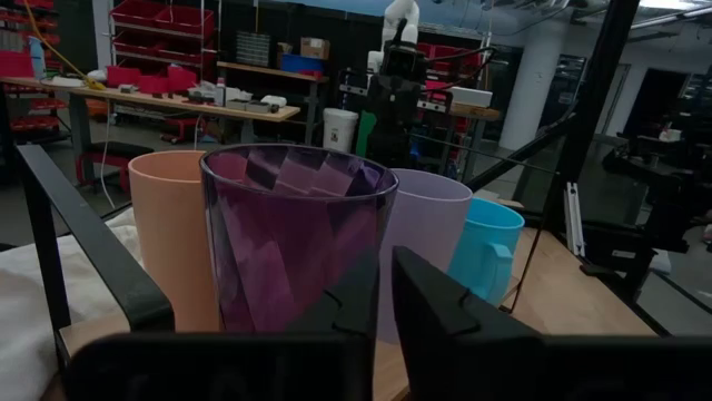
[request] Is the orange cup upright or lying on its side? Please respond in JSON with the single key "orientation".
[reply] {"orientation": "upright"}
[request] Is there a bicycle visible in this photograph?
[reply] No, there is not.
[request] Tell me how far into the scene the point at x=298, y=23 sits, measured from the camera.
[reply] Approximately 4.8 metres.
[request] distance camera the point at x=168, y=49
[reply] Roughly 4.6 metres from the viewpoint.
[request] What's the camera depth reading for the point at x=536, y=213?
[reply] Close to 0.8 metres.
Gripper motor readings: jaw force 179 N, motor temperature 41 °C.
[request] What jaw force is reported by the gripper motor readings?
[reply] The reported jaw force is 179 N.
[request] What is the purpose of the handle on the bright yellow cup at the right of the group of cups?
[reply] The cup with a handle at the right of the group is light blue, not bright yellow.
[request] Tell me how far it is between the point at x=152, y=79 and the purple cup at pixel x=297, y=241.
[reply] My estimate is 2.9 metres.
